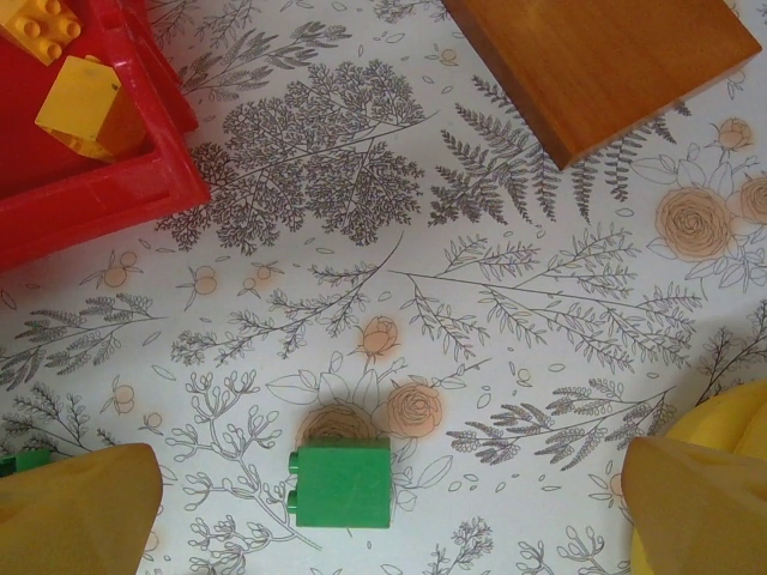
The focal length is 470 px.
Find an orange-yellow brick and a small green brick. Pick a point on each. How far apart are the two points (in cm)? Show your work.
Orange-yellow brick: at (41, 26), depth ≈ 24.4 cm
Small green brick: at (344, 473), depth ≈ 19.2 cm
Offset in the image plane ≈ 27.0 cm
Depth offset = 24.4 − 19.2 = 5.2 cm
Distance = √(offset in the image plane² + depth offset²) = √(27.0² + 5.2²) = 27.5 cm
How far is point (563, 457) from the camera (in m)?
0.222
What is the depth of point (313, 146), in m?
0.253
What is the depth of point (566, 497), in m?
0.219
